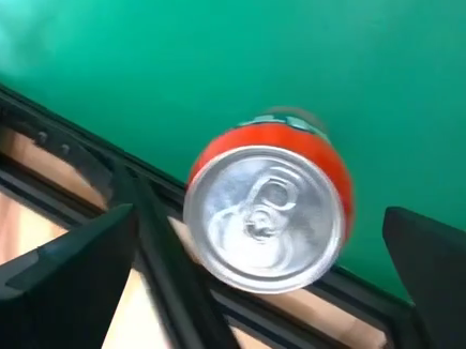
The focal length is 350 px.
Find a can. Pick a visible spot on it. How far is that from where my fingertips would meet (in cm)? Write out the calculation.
Where the fingertips would meet: at (262, 220), depth ~ 11.0 cm
Can: at (268, 199), depth ~ 11.7 cm
Forward = object depth - fingertip depth = 11.7 - 11.0 = 0.7 cm
Right of the fingertips ~ 0.3 cm
Down from the fingertips ~ -0.6 cm
Straight-line distance = sqrt(forward**2 + right**2 + down**2) = sqrt(0.7**2 + 0.3**2 + (-0.6)**2) = 1.0 cm
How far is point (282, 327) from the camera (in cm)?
25.2
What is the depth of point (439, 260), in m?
0.082
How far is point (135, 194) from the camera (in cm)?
22.2
